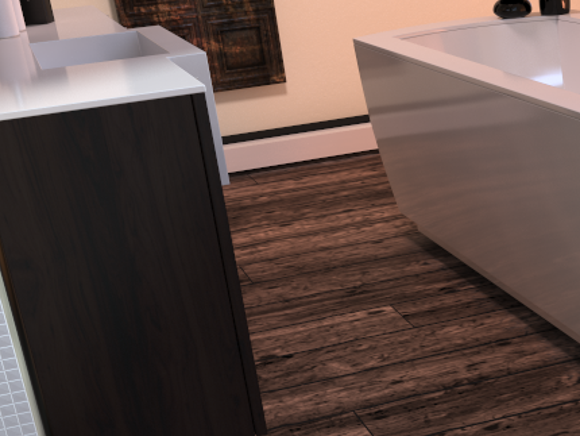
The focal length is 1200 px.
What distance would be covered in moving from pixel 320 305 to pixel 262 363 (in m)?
0.42

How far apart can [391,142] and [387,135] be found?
3cm

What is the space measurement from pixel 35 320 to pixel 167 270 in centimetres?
23

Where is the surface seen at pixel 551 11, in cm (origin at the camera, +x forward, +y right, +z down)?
(399, 87, -69)

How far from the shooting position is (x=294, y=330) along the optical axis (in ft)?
10.8

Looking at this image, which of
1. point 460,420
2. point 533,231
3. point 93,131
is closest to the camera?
point 93,131

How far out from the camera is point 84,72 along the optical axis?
229cm

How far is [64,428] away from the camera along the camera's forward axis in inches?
82.9

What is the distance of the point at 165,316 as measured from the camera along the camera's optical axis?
2.09 metres

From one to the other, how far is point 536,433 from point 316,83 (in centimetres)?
311

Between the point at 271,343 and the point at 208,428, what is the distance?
1046 mm

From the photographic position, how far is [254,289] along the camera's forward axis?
12.0 feet

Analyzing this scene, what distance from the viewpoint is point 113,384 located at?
6.90 feet

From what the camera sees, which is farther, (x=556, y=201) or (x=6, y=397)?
(x=556, y=201)

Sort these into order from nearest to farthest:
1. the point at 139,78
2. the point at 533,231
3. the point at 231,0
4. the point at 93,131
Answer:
the point at 93,131
the point at 139,78
the point at 533,231
the point at 231,0

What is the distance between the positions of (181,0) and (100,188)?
3.22 meters

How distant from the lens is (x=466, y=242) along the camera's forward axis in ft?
11.0

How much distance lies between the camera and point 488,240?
10.4ft

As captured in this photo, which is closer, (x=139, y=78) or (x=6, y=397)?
(x=6, y=397)

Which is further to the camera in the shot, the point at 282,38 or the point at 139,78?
the point at 282,38

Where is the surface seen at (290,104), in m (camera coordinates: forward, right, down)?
(5.38, 0.01, -0.50)

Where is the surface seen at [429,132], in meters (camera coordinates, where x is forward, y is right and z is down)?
(3.40, 0.40, -0.24)

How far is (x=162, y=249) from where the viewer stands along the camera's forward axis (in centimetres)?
205
